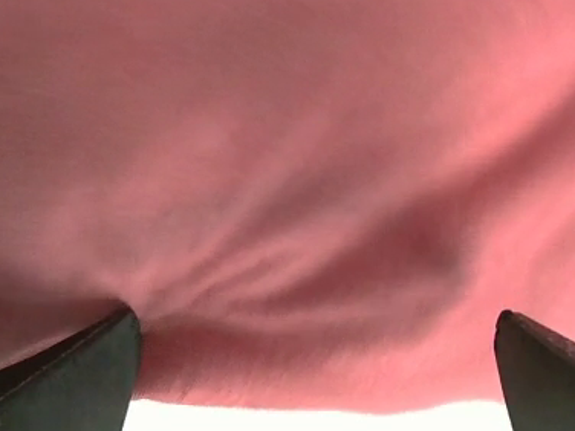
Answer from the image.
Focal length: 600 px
1. How much greater is the camera distance to the point at x=260, y=164 than to the point at x=126, y=29? Roughly is fine. Say it as you would aloud.
twenty-five millimetres
2. What depth does the camera see the point at x=118, y=72 at? Roughly is fine. Say it as you would aloud.
one hundred thirteen millimetres
3. What depth would a depth sensor at the camera report for the point at x=548, y=16? Roughly is fine. Say it as you would aloud.
one hundred forty-nine millimetres
4. The point at x=124, y=116 closer than the point at x=158, y=333? Return a boolean.
true
5. How much distance separates the camera from the point at x=188, y=378? Roughly is fine. Say it as you would aloud.
one hundred sixty millimetres
